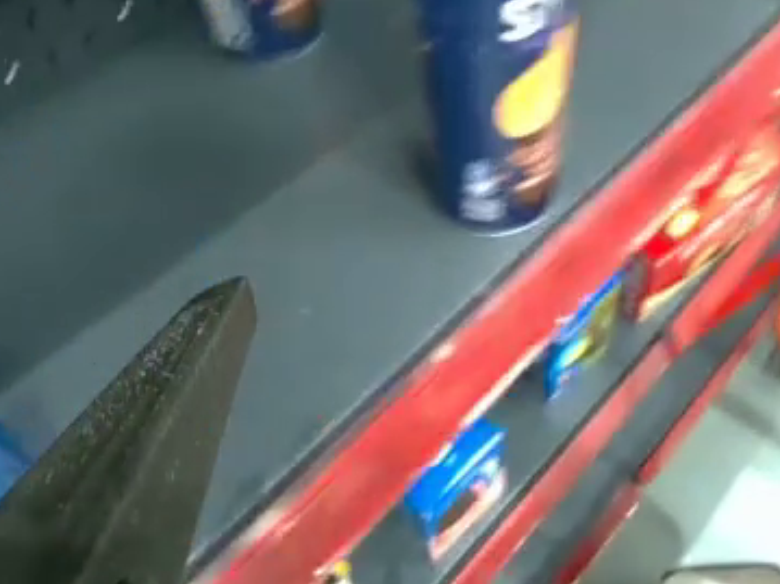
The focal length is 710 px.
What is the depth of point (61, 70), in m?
0.408
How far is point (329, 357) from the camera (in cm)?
31.2
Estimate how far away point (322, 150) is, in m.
0.379
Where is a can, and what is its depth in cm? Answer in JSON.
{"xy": [500, 22], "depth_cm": 24.7}
